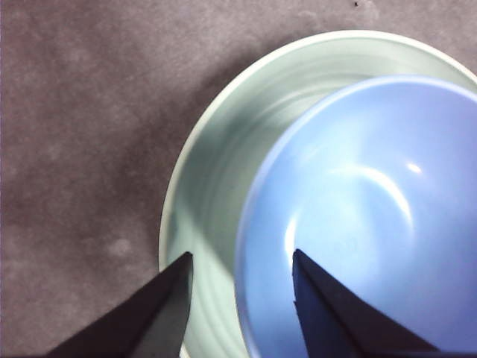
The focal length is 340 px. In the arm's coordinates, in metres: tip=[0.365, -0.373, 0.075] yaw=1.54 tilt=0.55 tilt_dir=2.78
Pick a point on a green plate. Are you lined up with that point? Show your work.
Green plate: at (231, 139)
Going straight down, the gripper lands at: (246, 260)
Gap right in the picture ≈ -0.002 m
Gap up in the picture ≈ 0.052 m
Picture right, in the arm's axes = (cos(yaw), sin(yaw)) = (cos(1.54), sin(1.54)) = (0.031, 1.000)
Picture up, in the arm's axes = (-sin(yaw), cos(yaw)) = (-1.000, 0.031)
Move = gap right * picture right + gap up * picture up = -0.002 * (0.031, 1.000) + 0.052 * (-1.000, 0.031) = (-0.052, 0.000) m
Target = tip + move = (0.365, -0.373) + (-0.052, 0.000) = (0.313, -0.373) m
Distance to move = sqrt((-0.052)^2 + 0.000^2) = 0.052 m
Lined up (within 0.02 m)? 0.052 >= 0.02, so no
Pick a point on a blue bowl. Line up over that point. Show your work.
Blue bowl: at (367, 186)
Going straight down, the gripper lands at: (246, 260)
Gap right in the picture ≈ 0.069 m
Gap up in the picture ≈ 0.033 m
Picture right, in the arm's axes = (cos(yaw), sin(yaw)) = (cos(1.54), sin(1.54)) = (0.031, 1.000)
Picture up, in the arm's axes = (-sin(yaw), cos(yaw)) = (-1.000, 0.031)
Move = gap right * picture right + gap up * picture up = 0.069 * (0.031, 1.000) + 0.033 * (-1.000, 0.031) = (-0.031, 0.070) m
Target = tip + move = (0.365, -0.373) + (-0.031, 0.070) = (0.334, -0.303) m
Distance to move = sqrt((-0.031)^2 + 0.070^2) = 0.077 m
Already lined up (within 0.02 m)? 0.077 >= 0.02, so no
